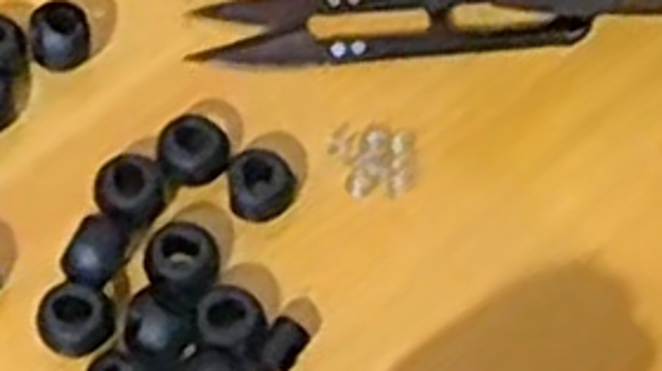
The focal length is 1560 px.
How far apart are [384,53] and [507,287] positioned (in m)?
0.069

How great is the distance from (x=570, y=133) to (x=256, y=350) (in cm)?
9.7

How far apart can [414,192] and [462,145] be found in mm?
17

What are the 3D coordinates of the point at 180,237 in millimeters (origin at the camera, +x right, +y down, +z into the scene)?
(-35, 12, 363)

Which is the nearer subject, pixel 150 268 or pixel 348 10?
pixel 150 268

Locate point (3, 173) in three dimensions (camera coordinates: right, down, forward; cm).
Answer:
(-8.0, -0.3, 37.7)

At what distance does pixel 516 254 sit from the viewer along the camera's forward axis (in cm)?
36.9

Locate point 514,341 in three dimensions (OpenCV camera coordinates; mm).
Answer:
(42, 36, 359)

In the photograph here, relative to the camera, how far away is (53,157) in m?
0.379

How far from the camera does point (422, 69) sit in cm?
39.1

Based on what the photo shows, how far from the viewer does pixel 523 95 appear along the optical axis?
389mm

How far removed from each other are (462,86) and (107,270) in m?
0.101

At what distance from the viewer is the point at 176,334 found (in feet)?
1.141

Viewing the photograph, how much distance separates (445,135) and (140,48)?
0.263 ft

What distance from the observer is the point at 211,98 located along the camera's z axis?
387mm

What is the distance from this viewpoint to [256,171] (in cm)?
37.0

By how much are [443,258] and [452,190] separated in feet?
0.060

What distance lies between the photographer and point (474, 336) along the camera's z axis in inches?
14.09

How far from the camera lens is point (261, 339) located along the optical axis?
35.0cm

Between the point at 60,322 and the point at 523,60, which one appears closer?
the point at 60,322
